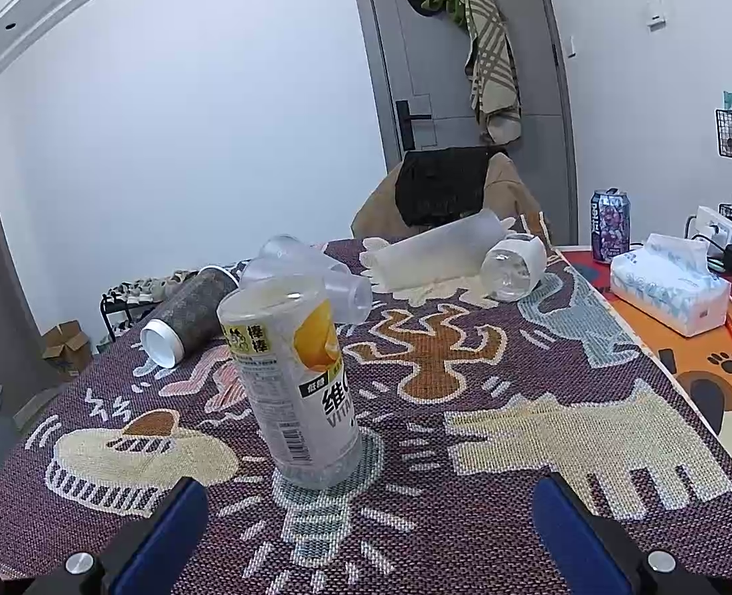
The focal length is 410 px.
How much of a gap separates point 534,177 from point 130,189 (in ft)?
6.845

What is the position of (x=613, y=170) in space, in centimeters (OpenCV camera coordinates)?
(97.4, -54.4, 138.4)

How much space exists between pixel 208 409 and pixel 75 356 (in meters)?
2.615

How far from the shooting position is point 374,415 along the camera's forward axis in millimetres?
324

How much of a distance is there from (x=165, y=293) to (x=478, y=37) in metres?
1.934

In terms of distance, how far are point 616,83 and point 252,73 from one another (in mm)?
1578

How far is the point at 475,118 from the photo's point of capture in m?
1.748

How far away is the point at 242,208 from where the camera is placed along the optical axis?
6.525 ft

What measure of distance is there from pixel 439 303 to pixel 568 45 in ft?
5.628

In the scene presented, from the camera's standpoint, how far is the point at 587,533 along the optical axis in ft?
0.237

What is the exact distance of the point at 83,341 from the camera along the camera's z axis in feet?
7.640

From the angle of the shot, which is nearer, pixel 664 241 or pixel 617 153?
pixel 664 241

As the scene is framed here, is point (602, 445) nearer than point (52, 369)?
Yes

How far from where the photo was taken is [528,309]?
0.460m

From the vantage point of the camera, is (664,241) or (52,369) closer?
(664,241)

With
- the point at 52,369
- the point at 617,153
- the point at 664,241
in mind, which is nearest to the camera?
the point at 664,241

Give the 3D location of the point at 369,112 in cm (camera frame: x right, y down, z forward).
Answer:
(1.4, -86.5, 178.8)

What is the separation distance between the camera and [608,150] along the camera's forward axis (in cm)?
138.1

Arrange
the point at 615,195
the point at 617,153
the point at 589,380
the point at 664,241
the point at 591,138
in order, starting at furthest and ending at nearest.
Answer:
the point at 591,138 > the point at 617,153 > the point at 615,195 > the point at 664,241 > the point at 589,380

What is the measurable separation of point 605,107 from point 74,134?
2.683 metres

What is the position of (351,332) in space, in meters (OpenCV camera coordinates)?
(-0.016, 0.040, 0.477)

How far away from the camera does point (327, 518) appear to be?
0.231m

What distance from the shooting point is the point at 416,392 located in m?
0.343
